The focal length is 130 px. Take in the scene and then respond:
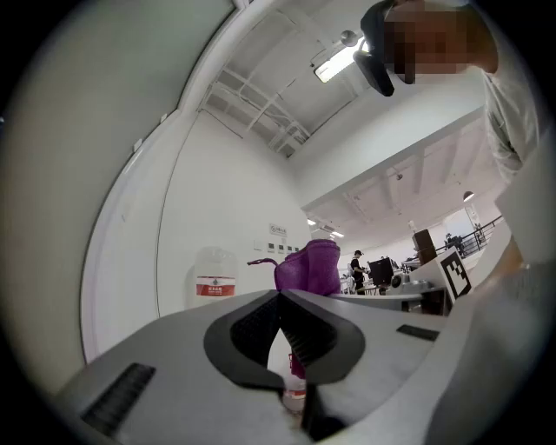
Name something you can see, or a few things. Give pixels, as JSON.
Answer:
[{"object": "purple cloth", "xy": [310, 268]}]

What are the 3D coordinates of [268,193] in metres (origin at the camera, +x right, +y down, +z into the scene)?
(-0.137, -0.367, 1.621)

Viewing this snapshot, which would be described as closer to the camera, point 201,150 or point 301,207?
point 201,150

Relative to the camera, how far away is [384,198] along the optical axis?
381.9cm

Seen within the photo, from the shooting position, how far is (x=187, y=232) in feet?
2.632

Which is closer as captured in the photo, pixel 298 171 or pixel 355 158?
pixel 355 158

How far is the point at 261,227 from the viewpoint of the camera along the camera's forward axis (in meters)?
1.328

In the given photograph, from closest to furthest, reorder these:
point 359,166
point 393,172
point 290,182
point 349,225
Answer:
point 359,166, point 290,182, point 393,172, point 349,225

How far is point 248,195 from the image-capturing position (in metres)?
1.368

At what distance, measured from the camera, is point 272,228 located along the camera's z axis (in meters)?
1.431

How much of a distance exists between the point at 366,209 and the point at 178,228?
540.3 centimetres

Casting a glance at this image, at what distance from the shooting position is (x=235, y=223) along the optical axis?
112.2 centimetres

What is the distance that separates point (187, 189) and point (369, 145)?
206.5 centimetres

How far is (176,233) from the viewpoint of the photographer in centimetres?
74.6

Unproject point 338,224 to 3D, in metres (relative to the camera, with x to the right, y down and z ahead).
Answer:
(2.494, 0.094, 5.210)

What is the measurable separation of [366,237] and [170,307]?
20.040 feet

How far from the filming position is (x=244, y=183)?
54.55 inches

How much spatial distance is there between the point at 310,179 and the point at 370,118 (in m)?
1.313
